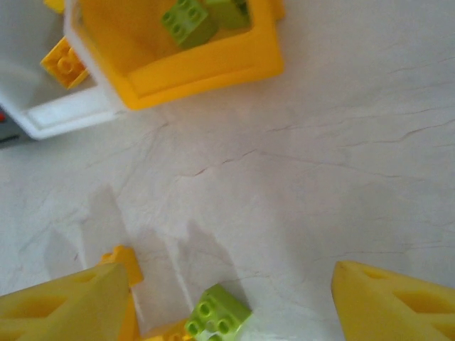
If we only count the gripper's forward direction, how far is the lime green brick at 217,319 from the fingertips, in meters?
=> 0.049 m
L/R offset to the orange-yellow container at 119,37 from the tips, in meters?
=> 0.077 m to the left
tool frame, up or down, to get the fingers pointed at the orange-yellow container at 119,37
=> up
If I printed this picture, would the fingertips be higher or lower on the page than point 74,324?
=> higher
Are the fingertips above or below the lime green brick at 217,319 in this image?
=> above
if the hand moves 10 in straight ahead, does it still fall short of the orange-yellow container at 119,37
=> no
